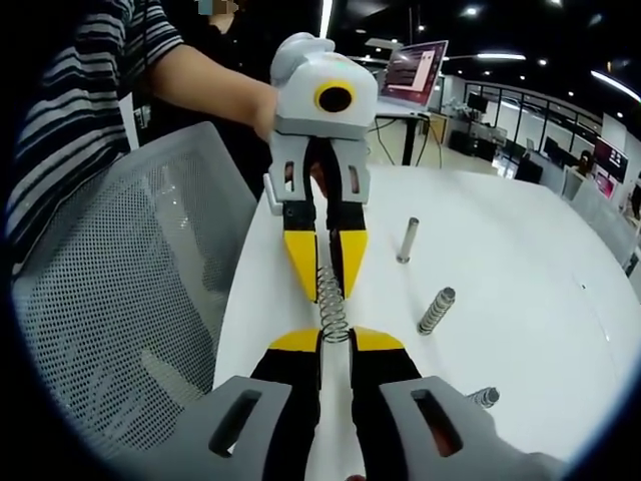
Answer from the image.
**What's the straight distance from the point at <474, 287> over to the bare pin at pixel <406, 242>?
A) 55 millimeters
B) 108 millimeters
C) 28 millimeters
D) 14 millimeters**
B

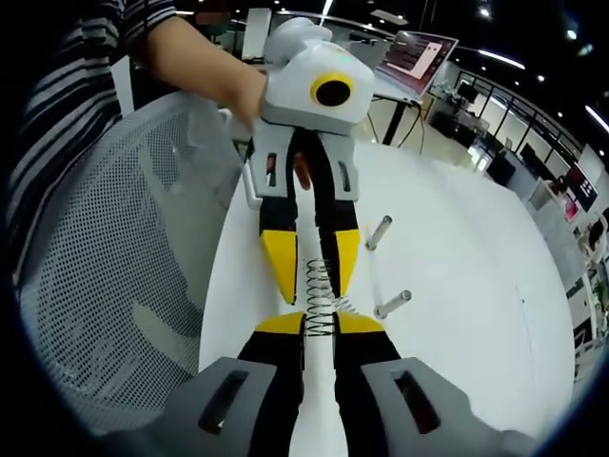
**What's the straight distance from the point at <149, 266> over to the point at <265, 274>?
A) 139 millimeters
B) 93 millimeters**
A

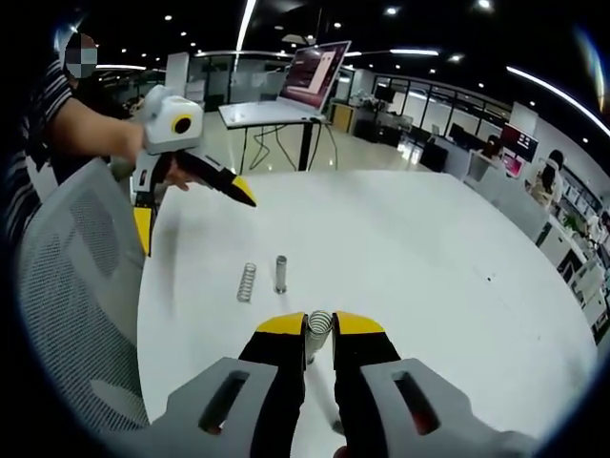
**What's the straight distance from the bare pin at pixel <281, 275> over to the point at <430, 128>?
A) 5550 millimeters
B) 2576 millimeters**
A

